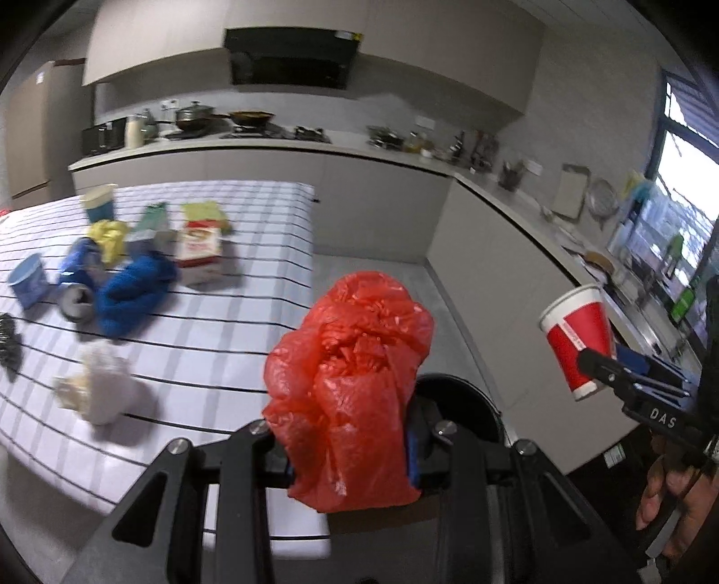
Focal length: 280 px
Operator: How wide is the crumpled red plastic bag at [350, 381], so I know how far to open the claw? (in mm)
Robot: 54 mm
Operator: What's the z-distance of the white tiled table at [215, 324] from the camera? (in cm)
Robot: 24.7 cm
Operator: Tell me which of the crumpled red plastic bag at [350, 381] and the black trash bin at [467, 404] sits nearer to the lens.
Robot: the crumpled red plastic bag
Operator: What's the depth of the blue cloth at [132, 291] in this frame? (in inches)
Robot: 8.5 in
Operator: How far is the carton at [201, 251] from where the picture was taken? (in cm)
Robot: 27.7 cm
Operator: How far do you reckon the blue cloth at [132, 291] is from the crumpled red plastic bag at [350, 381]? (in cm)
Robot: 25.8 cm
